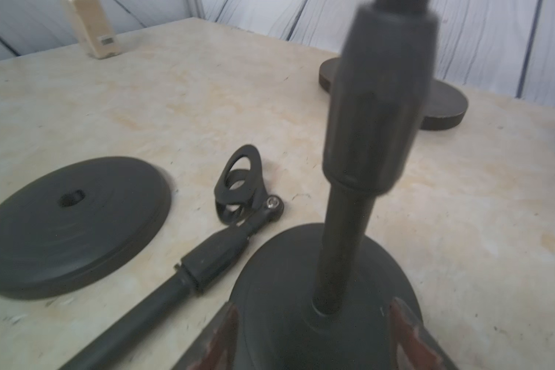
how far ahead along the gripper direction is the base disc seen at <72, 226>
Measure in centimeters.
~6.4 centimetres.
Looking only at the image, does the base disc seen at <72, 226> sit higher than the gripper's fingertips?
Yes.
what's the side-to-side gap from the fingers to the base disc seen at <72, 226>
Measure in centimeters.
Left 16.1 centimetres.
